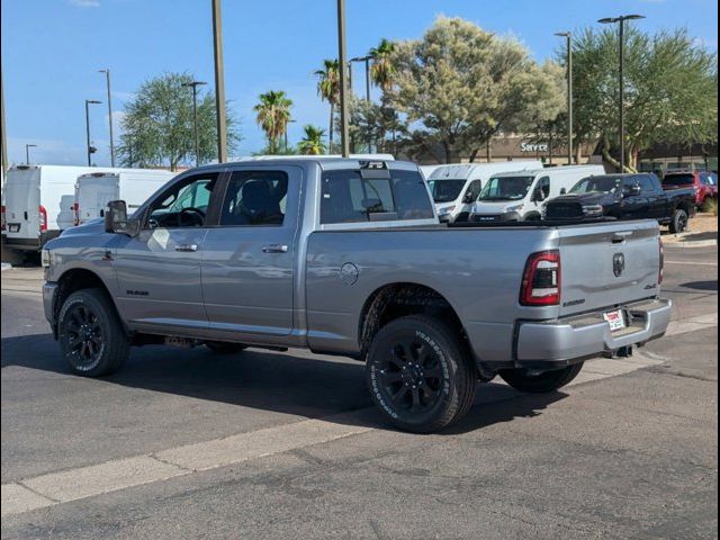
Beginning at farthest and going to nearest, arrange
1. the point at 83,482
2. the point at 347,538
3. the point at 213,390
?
the point at 213,390
the point at 83,482
the point at 347,538

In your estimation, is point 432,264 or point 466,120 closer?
point 432,264

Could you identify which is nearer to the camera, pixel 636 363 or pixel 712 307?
pixel 636 363

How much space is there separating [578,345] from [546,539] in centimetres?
176

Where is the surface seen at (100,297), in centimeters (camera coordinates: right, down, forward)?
(-243, 26, 812)

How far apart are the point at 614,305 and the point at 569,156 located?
33.7 m

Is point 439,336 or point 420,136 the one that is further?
point 420,136

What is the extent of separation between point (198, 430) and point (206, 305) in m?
1.27

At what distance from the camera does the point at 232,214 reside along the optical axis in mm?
7273

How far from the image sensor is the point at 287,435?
6145 mm

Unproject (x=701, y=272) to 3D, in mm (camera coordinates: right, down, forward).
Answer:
(6752, 56, 17109)

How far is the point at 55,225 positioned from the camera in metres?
23.0

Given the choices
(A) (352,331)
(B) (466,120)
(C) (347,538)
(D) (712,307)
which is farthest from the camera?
(B) (466,120)

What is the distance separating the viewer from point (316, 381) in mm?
8039

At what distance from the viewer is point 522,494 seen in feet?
15.9

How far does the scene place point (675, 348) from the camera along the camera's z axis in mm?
9312

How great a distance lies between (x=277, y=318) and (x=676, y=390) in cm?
344

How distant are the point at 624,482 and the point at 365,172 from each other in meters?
3.47

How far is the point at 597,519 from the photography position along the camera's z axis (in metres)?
4.46

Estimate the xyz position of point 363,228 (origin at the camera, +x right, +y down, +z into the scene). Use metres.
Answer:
(0.03, -0.33, 6.88)

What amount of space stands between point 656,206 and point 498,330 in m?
21.1

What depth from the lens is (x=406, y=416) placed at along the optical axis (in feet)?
20.4

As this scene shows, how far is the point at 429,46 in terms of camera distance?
5078 centimetres
